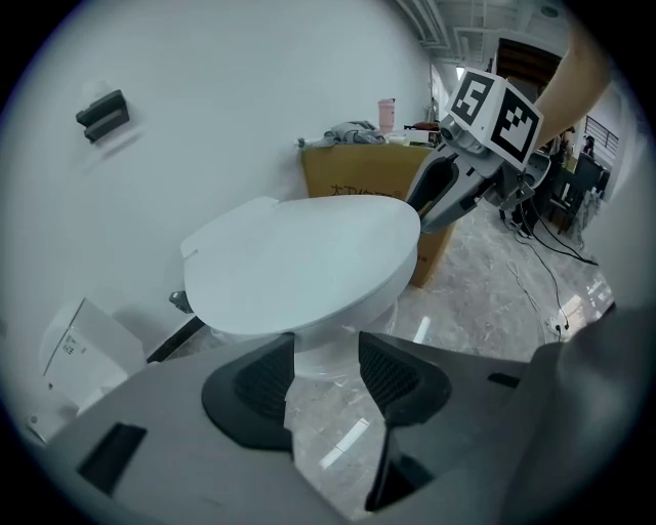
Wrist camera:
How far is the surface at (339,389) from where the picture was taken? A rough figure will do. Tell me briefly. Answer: Maybe 19 inches.
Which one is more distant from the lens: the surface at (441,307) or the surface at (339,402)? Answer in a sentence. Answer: I'd go with the surface at (441,307).
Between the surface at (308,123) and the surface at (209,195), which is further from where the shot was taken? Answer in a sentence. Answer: The surface at (308,123) is further away.
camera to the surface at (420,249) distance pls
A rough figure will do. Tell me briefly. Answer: Close to 26 inches.
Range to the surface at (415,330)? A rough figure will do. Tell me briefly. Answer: Maybe 24 inches.
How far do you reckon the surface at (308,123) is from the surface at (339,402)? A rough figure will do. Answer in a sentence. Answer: It comes to 53 inches.
